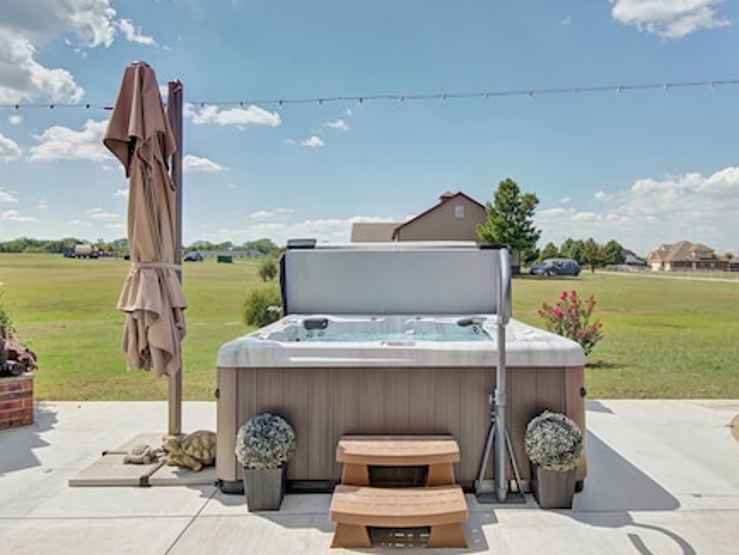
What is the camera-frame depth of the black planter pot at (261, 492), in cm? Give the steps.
Edge pixels: (264, 468), (264, 511)
Real span across the line of sight: about 26.0 cm
Span in pixels = 511 - 468 = 43 px
Focal length: about 500 px
Depth = focal length * real span / span in pixels = 500 * 26.0 / 43 = 302.3 cm
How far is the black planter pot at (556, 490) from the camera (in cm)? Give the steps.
Edge pixels: (532, 485), (576, 485)
Real span across the line of sight: about 26.4 cm
Span in pixels = 576 - 532 = 44 px
Depth = focal length * real span / span in pixels = 500 * 26.4 / 44 = 300.0 cm
